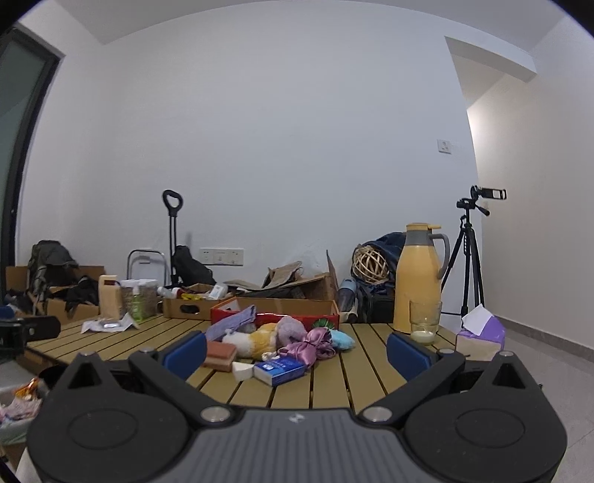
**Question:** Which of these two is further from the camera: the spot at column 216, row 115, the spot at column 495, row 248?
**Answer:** The spot at column 495, row 248

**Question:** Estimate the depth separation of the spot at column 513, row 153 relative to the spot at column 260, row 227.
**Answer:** 0.45 m

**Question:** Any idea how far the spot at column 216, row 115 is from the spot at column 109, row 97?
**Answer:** 1.05 m

